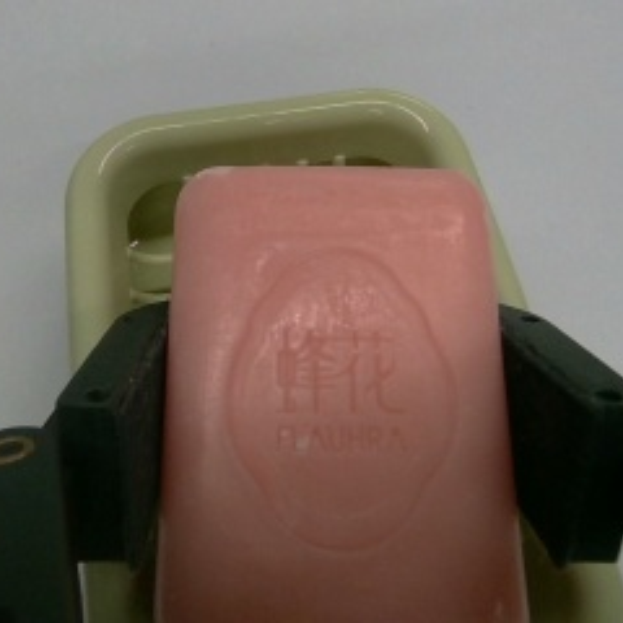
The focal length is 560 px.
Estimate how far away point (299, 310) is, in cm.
7.8
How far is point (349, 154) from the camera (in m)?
0.129
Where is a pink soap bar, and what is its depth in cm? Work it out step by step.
Location: (338, 507)
Edges: (167, 394), (502, 394)
Span in the image = 502 − 167 = 335 px
Physical span ≈ 4.7 cm
Depth = focal length × physical span ÷ span in the image = 560 × 4.7 ÷ 335 = 7.9 cm
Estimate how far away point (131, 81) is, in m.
0.163
